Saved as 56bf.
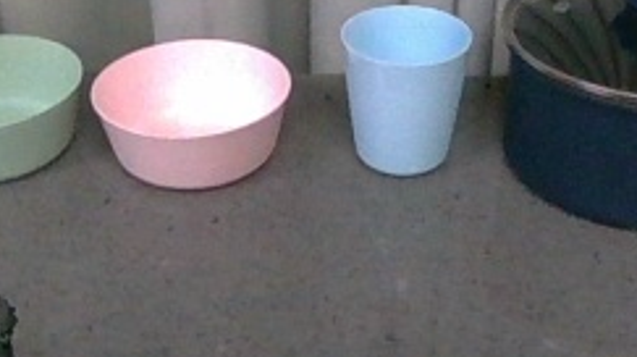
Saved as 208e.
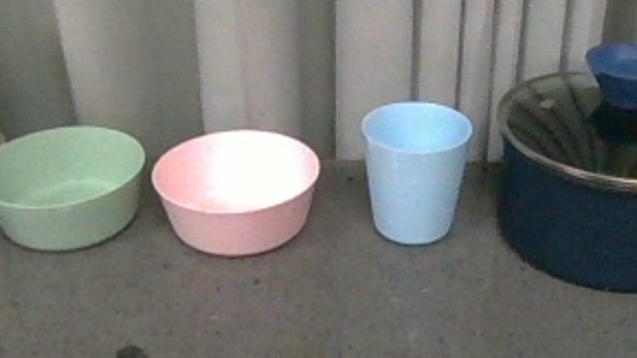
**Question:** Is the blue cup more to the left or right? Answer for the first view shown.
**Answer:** right

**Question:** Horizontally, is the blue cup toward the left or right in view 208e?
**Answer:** right

